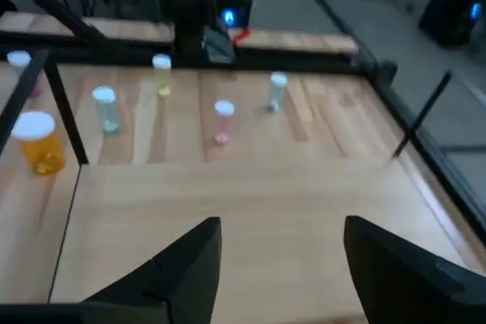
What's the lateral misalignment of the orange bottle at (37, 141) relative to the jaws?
left 261 mm
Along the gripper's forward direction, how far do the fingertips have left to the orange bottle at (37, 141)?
262 mm
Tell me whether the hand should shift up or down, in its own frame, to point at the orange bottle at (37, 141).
down
